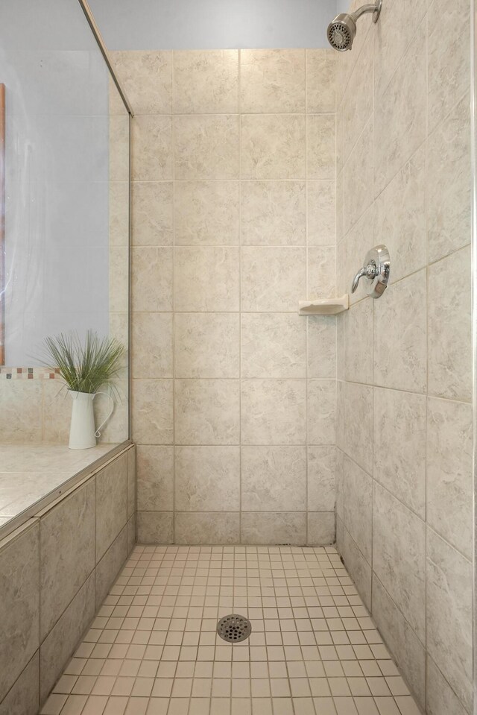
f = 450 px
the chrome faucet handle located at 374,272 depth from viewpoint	1.41 m.
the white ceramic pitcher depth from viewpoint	1.74 m.
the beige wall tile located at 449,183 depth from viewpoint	1.04 m.
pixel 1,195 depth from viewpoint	1.27 m.
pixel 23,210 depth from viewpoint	1.35 m.
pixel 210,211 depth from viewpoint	1.93 m.
